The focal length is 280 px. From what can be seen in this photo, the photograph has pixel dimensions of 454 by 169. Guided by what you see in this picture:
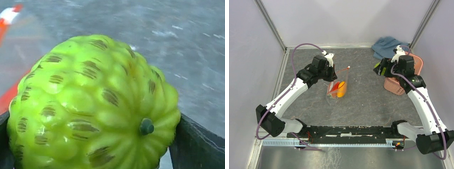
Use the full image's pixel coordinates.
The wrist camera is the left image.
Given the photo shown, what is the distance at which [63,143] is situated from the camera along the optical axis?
94mm

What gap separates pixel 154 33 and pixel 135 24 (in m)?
0.037

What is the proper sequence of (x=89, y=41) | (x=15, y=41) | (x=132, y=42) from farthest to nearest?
(x=15, y=41)
(x=132, y=42)
(x=89, y=41)

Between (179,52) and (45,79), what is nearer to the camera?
(45,79)

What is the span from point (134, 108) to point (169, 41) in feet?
1.094

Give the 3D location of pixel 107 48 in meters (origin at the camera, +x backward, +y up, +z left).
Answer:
(-0.113, 0.015, 0.002)

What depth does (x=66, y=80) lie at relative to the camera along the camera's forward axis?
0.100 metres

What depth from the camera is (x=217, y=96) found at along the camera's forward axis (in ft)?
1.257

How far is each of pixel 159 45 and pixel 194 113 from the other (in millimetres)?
113

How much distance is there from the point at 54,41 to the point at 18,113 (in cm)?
41.3

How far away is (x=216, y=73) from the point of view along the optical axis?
15.30 inches

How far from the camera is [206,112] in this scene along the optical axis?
385 mm

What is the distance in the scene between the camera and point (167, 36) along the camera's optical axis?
424 millimetres

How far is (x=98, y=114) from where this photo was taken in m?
0.096

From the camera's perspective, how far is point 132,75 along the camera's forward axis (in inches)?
4.32

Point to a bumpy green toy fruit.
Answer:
[93, 120]

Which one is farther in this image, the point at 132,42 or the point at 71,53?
the point at 132,42

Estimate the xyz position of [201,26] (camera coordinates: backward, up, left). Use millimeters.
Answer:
(-408, 83, -128)
